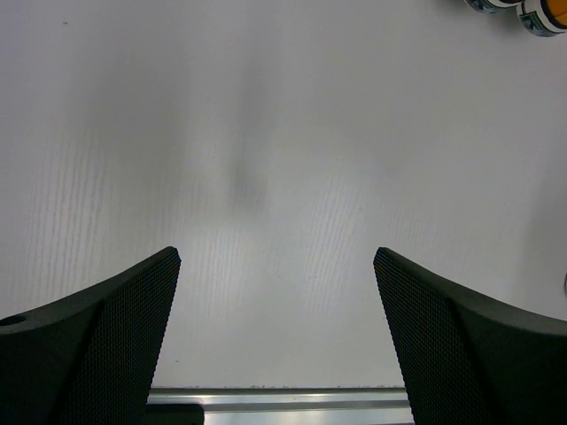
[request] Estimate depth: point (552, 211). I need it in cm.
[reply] 39.2cm
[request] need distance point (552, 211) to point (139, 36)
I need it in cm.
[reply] 45.4cm
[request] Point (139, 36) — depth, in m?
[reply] 0.258m
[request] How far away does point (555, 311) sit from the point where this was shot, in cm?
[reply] 42.0cm
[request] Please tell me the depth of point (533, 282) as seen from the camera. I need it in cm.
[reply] 40.3cm
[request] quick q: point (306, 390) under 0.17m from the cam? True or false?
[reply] False
